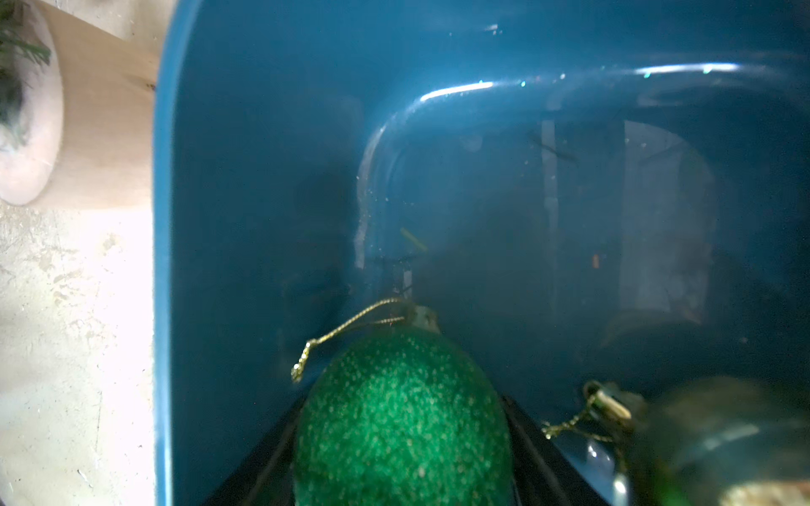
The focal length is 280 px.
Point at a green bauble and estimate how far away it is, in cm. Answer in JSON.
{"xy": [403, 431], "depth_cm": 6.3}
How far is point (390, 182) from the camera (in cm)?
10.8
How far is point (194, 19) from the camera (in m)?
0.05
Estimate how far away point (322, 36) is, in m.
0.07
